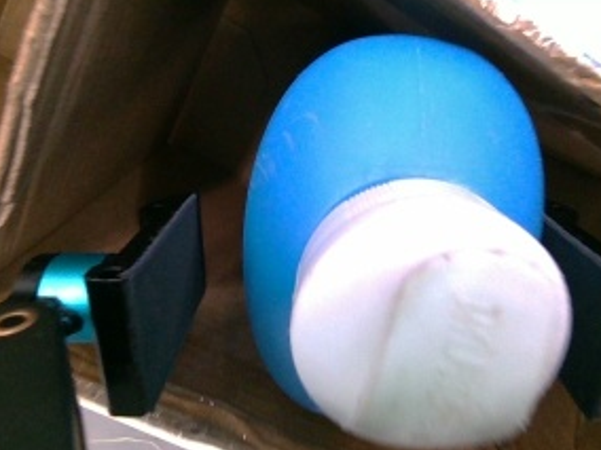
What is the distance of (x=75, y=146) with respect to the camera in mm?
104

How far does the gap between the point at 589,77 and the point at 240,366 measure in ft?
0.330

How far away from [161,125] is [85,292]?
0.145 metres

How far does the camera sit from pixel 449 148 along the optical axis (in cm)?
6.7

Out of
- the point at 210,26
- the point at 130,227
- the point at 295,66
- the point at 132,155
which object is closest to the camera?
the point at 130,227

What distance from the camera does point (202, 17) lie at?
174 mm

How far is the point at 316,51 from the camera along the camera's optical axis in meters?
0.220

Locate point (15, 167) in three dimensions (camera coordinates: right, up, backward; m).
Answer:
(-0.048, 0.010, -0.078)

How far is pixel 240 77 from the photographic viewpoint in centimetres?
22.6

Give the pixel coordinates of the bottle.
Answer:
(392, 140)

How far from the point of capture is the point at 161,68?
0.151 metres

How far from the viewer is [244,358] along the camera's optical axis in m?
0.127

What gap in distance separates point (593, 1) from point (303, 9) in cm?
13.9

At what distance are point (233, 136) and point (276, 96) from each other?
1.18 inches

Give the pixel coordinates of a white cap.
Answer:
(434, 330)

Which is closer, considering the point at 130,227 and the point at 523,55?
the point at 523,55

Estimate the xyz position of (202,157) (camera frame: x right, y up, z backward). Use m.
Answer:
(-0.051, 0.035, -0.239)

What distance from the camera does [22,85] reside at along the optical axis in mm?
71

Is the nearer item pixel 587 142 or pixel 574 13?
pixel 587 142
